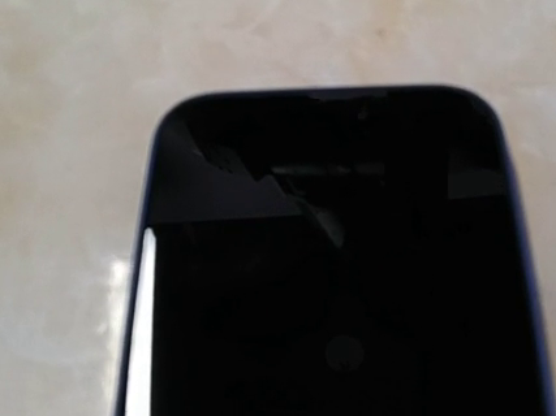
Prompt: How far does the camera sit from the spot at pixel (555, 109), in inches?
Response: About 5.7 inches.

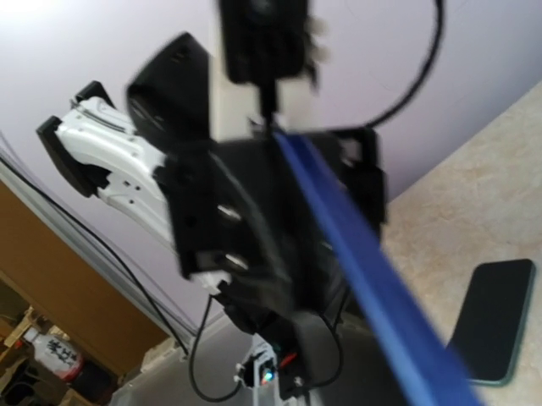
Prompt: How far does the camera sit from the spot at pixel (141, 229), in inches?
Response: About 29.7 inches.

